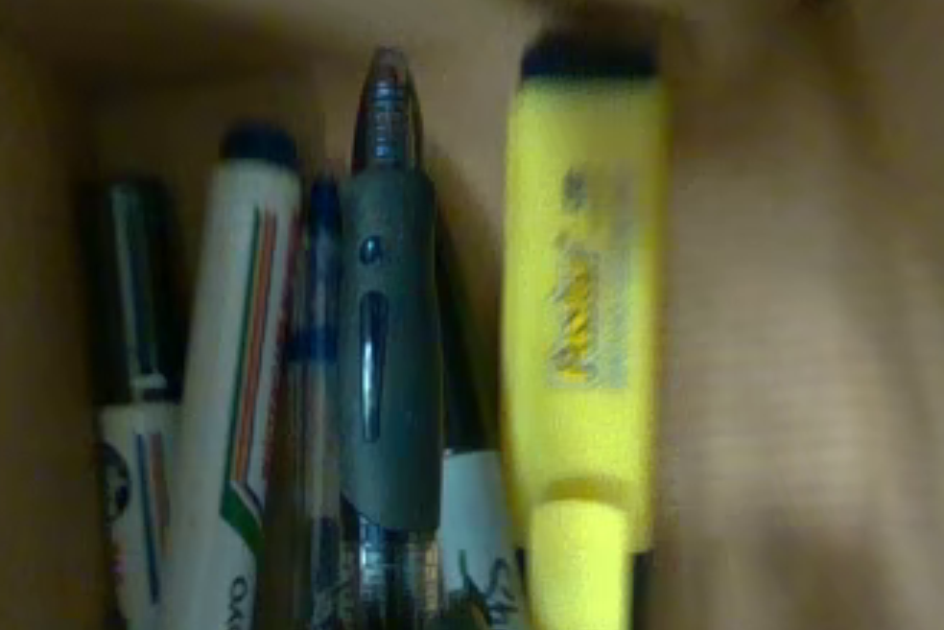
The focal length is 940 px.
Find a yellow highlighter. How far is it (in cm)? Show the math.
Location: (585, 145)
Opposite edges: (504, 395), (653, 401)
Size in the image = sqrt((653 - 504)^2 + (401 - 395)^2) = 149 px
Real size ≈ 2.5 cm
Distance from the camera = focal length * real size / size in the image = 940 * 2.5 / 149 = 15.8 cm
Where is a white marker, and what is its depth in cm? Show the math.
Location: (251, 211)
Opposite edges: (172, 471), (267, 481)
Size in the image = sqrt((267 - 172)^2 + (481 - 471)^2) = 96 px
Real size ≈ 1.5 cm
Distance from the camera = focal length * real size / size in the image = 940 * 1.5 / 96 = 14.7 cm
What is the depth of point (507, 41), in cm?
16.6
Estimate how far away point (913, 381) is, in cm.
16.1
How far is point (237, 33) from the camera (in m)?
0.15
